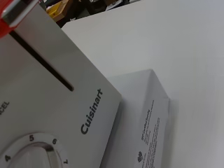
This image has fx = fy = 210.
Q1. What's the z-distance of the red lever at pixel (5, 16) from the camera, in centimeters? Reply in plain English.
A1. That's 10.9 centimeters.

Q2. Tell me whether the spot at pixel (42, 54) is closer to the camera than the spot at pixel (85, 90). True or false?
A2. True

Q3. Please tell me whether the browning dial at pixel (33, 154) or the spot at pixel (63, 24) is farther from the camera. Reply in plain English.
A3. It's the spot at pixel (63, 24).

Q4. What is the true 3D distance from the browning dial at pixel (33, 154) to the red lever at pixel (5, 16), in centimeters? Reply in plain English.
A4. 8.0 centimeters or so.

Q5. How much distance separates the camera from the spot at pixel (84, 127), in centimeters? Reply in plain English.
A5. 16.7 centimeters, roughly.

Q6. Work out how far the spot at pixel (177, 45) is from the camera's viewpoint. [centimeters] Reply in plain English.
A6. The spot at pixel (177, 45) sits about 33.9 centimeters away.

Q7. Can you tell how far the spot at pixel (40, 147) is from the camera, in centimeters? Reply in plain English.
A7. The spot at pixel (40, 147) sits about 13.3 centimeters away.

